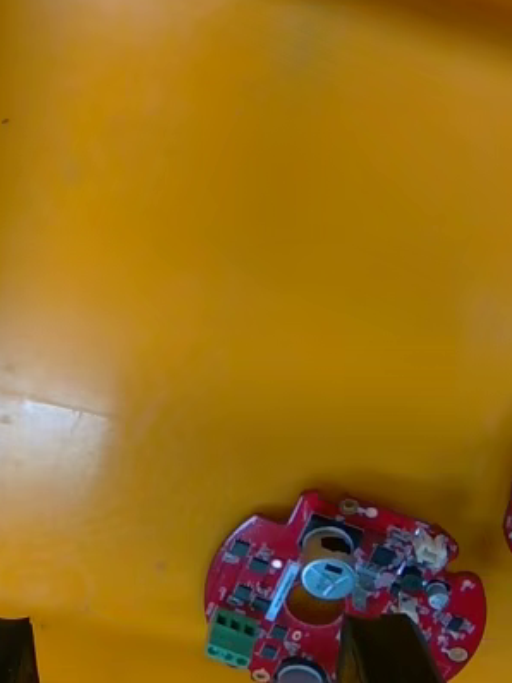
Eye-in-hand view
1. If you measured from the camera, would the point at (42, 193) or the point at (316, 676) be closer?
point at (42, 193)
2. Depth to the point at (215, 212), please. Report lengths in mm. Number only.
172
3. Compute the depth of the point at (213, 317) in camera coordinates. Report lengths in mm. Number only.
186
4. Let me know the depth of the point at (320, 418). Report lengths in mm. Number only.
204
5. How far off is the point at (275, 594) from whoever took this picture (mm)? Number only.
231
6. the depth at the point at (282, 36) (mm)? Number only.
153
